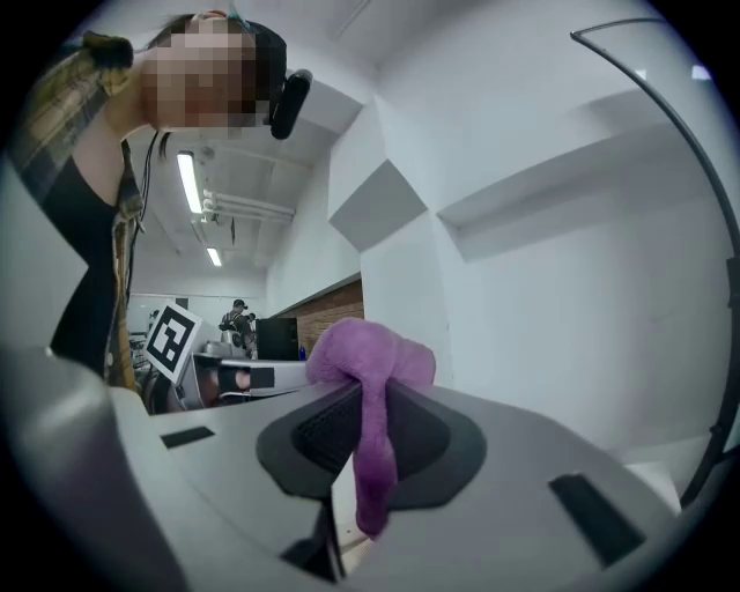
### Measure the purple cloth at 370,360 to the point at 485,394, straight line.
64.6 cm

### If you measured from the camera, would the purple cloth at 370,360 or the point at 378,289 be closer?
The purple cloth at 370,360

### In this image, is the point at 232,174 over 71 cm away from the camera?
Yes

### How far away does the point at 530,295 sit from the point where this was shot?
42.0 cm

